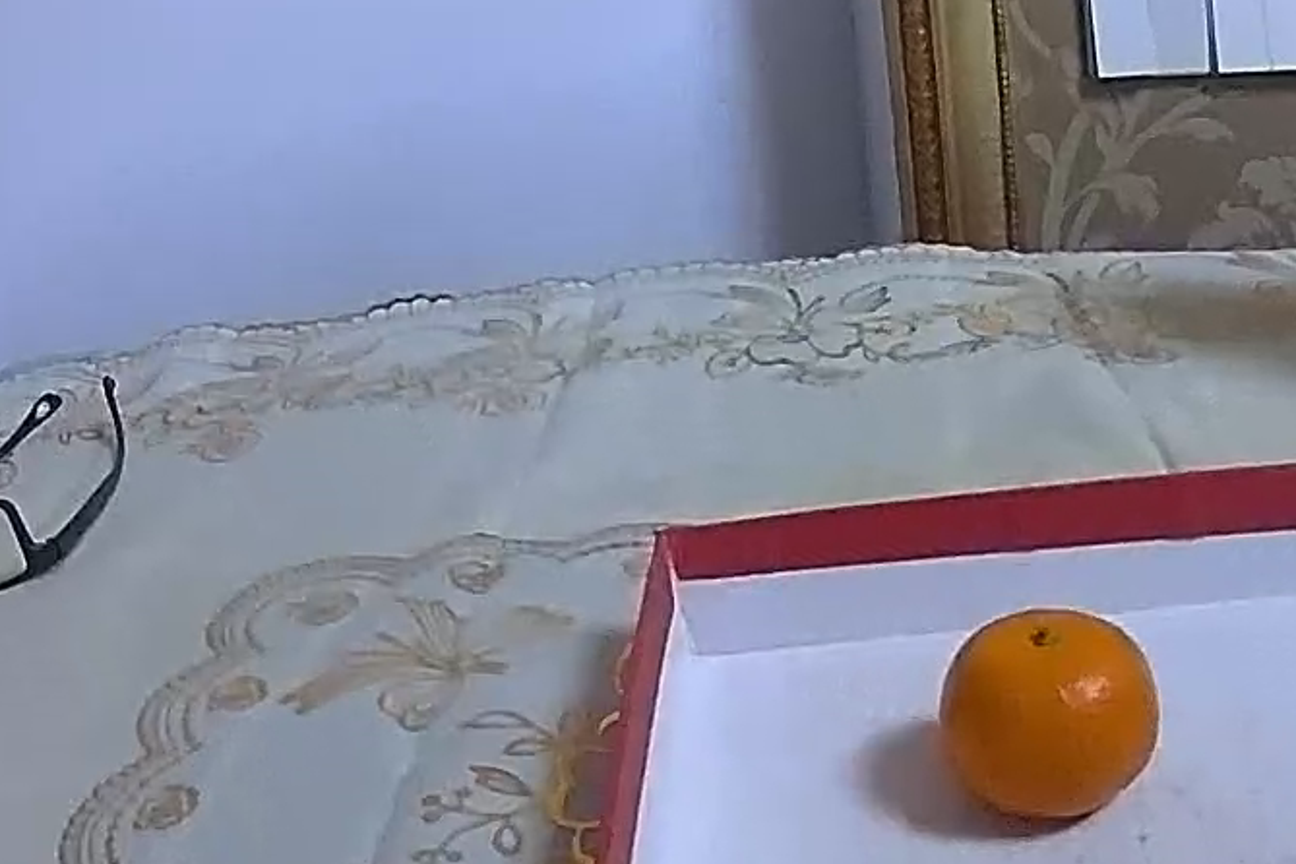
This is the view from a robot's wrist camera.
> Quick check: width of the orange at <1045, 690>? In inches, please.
I'd say 1.7 inches.
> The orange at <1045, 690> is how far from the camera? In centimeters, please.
27.4 centimeters from the camera.
